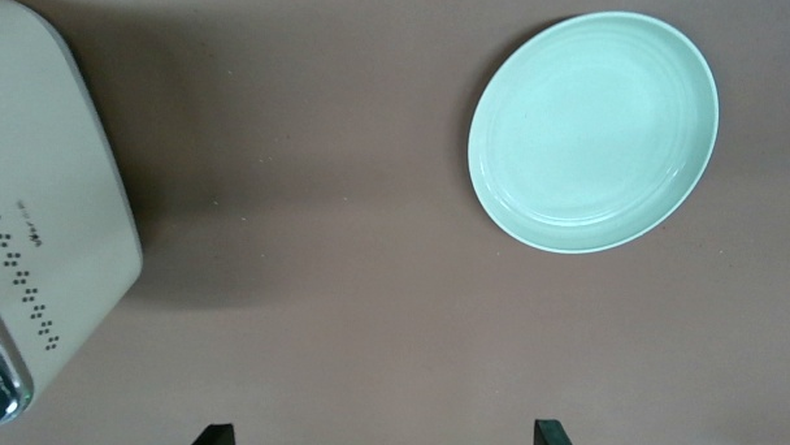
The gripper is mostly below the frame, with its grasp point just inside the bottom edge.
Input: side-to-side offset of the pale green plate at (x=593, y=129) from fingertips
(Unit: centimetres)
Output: That's 15 cm to the right.
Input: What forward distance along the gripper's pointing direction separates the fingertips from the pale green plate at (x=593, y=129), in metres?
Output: It's 0.26 m.
